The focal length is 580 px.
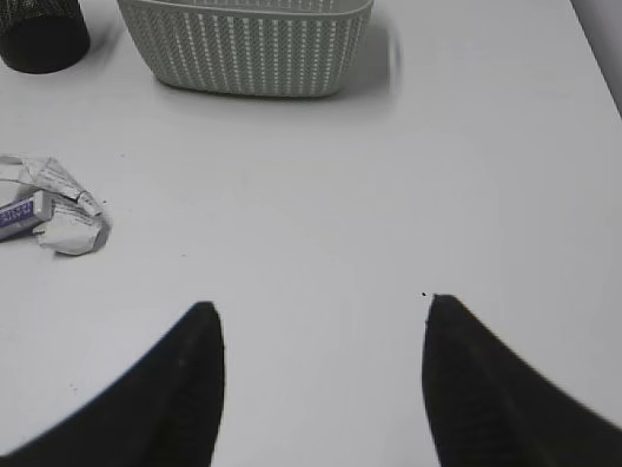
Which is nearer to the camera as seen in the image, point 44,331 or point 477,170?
point 44,331

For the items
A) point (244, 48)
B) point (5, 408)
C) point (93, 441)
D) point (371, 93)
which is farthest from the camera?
point (371, 93)

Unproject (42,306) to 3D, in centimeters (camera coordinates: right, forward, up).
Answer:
(-16.7, 37.2, -4.5)

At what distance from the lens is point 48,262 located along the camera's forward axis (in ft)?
1.285

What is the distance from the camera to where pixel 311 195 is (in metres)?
0.430

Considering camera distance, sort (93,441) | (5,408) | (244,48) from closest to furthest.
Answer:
(93,441) → (5,408) → (244,48)

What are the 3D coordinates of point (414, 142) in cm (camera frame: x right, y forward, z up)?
(8.4, 46.6, 7.4)

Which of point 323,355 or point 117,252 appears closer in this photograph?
point 323,355

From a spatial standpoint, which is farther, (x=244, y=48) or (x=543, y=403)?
(x=244, y=48)

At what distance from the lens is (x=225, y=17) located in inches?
16.58

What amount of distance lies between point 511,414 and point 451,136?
0.418m

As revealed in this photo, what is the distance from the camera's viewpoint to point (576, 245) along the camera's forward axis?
0.406 m

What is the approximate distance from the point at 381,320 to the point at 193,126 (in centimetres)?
22.5

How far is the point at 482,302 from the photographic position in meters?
0.377

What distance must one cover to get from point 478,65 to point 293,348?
330mm

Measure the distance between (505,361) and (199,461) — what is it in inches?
2.17

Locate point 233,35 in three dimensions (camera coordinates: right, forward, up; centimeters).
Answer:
(-5.8, 43.4, 14.8)

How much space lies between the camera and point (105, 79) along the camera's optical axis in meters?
0.505

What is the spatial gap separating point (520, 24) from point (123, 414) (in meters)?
0.593

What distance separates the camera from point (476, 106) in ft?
1.624

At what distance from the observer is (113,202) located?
0.424 meters

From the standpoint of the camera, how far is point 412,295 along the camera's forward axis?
37.9 centimetres

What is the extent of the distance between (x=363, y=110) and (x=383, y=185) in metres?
0.087
